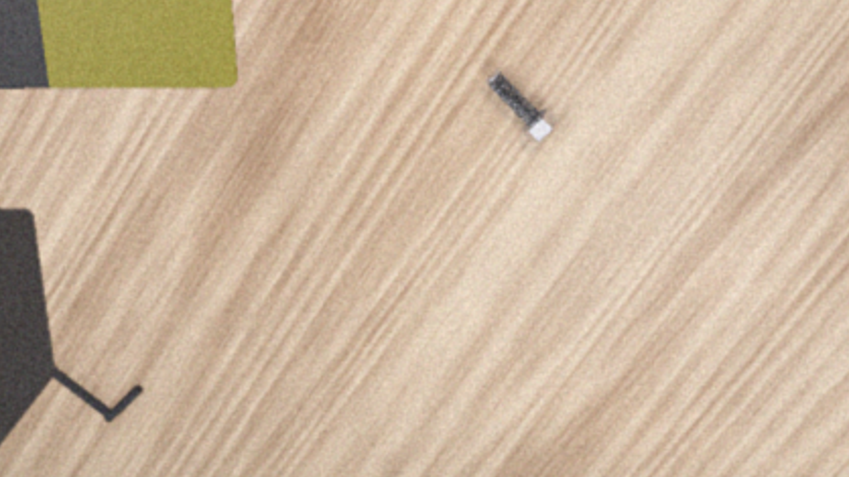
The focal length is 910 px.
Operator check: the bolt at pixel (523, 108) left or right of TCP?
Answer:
right
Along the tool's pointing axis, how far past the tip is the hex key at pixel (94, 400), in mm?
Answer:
154
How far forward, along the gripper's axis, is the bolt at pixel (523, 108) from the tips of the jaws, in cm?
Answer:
15.4
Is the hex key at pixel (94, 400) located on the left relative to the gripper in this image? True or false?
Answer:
true
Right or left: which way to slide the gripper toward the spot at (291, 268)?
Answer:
left
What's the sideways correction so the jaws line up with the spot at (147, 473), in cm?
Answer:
11.3 left
